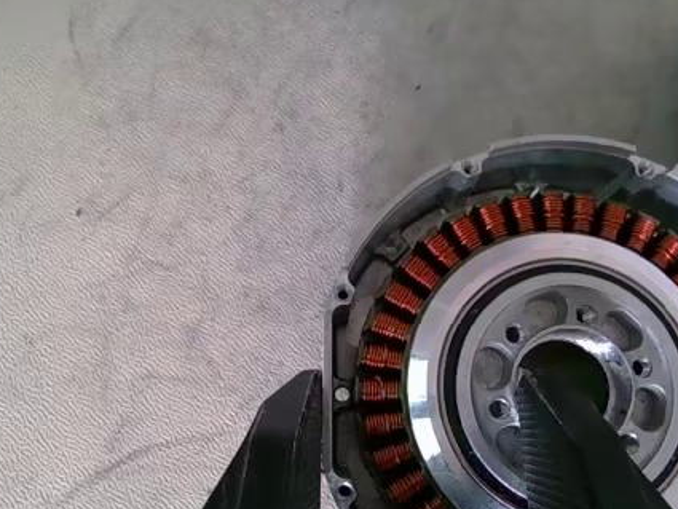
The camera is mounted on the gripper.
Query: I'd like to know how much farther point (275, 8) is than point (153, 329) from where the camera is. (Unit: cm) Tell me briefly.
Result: 2.3 cm farther.
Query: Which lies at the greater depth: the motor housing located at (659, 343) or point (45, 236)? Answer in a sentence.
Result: Point (45, 236) is deeper.
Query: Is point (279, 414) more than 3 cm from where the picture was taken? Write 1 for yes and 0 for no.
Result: 1
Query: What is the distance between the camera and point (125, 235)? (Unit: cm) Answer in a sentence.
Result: The depth is 15.2 cm.
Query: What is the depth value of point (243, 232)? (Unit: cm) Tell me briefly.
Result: About 15.3 cm.
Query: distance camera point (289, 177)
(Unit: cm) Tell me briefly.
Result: 15.7 cm or so.
